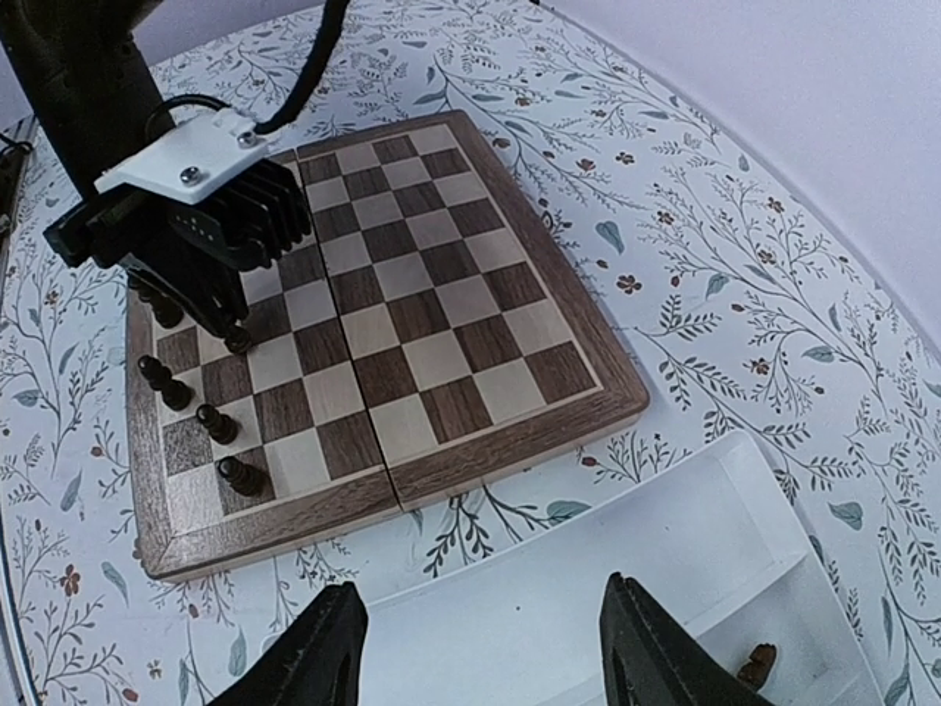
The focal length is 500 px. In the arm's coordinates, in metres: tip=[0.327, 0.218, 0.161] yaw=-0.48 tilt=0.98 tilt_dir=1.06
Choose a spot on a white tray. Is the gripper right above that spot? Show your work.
White tray: pixel (497, 633)
Going straight down, the gripper lands at: (467, 614)
Error right in the picture: about 0.014 m
Error up in the picture: about -0.010 m
Picture right, in the arm's axes = (cos(yaw), sin(yaw)) = (cos(-0.48), sin(-0.48)) = (0.887, -0.462)
Picture up, in the arm's axes = (-sin(yaw), cos(yaw)) = (0.462, 0.887)
Move = error right * picture right + error up * picture up = 0.014 * (0.887, -0.462) + (-0.010) * (0.462, 0.887) = (0.008, -0.015) m
New position = tip + move = (0.327, 0.218) + (0.008, -0.015) = (0.335, 0.203) m
Length of the move = sqrt(0.008^2 + (-0.015)^2) = 0.017 m
Lined up (within 0.02 m)? 0.017 < 0.02, so yes
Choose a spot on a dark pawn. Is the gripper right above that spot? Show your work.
Dark pawn: pixel (221, 425)
Going straight down, the gripper lands at: (467, 614)
Error right in the picture: about -0.125 m
Error up in the picture: about 0.084 m
Picture right, in the arm's axes = (cos(yaw), sin(yaw)) = (cos(-0.48), sin(-0.48)) = (0.887, -0.462)
Picture up, in the arm's axes = (-sin(yaw), cos(yaw)) = (0.462, 0.887)
Move = error right * picture right + error up * picture up = -0.125 * (0.887, -0.462) + 0.084 * (0.462, 0.887) = (-0.072, 0.132) m
New position = tip + move = (0.327, 0.218) + (-0.072, 0.132) = (0.255, 0.350) m
Length of the move = sqrt((-0.072)^2 + 0.132^2) = 0.150 m
Lined up (within 0.02 m)? 0.150 >= 0.02, so no
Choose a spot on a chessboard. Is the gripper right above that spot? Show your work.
Chessboard: pixel (435, 353)
Going straight down, the gripper lands at: (467, 614)
Error right in the picture: about -0.016 m
Error up in the picture: about 0.134 m
Picture right, in the arm's axes = (cos(yaw), sin(yaw)) = (cos(-0.48), sin(-0.48)) = (0.887, -0.462)
Picture up, in the arm's axes = (-sin(yaw), cos(yaw)) = (0.462, 0.887)
Move = error right * picture right + error up * picture up = -0.016 * (0.887, -0.462) + 0.134 * (0.462, 0.887) = (0.048, 0.126) m
New position = tip + move = (0.327, 0.218) + (0.048, 0.126) = (0.375, 0.344) m
Length of the move = sqrt(0.048^2 + 0.126^2) = 0.135 m
Lined up (within 0.02 m)? 0.135 >= 0.02, so no
